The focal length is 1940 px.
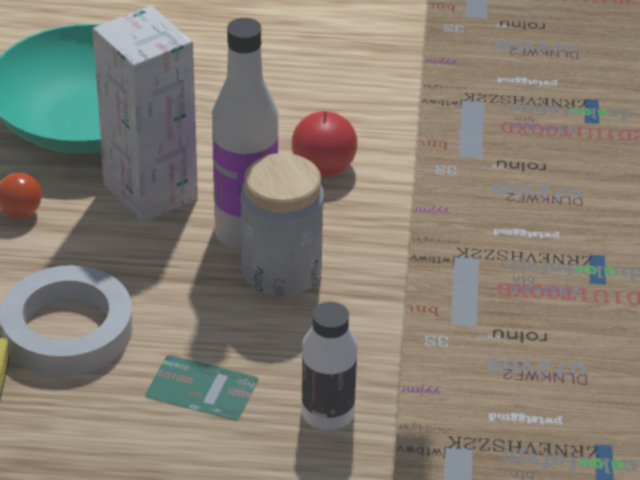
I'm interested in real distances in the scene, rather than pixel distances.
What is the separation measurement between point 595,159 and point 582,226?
6.59 inches

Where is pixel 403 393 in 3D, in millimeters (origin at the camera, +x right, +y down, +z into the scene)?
(116, 213, 2692)

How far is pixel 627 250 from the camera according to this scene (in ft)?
9.59

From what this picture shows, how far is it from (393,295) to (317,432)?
0.601ft

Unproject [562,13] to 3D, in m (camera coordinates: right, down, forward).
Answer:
(0.424, -0.396, 3.388)

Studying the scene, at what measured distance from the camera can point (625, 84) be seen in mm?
3237

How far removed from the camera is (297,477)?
5.227 ft

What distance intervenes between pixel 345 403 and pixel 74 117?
492 millimetres

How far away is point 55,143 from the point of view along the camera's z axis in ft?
6.06

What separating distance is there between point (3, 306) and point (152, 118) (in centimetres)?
21.7

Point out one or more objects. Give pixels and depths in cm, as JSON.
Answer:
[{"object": "jar", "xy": [282, 224], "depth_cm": 169.0}, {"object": "ball", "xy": [19, 195], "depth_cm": 180.0}]

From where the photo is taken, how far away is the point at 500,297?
9.323 ft

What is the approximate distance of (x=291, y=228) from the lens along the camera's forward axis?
5.560 ft

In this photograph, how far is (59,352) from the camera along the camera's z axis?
1.66 metres

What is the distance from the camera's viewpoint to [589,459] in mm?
2606

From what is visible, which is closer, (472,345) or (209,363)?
(209,363)

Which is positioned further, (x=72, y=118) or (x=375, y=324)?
(x=72, y=118)

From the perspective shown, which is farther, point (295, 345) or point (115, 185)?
point (115, 185)
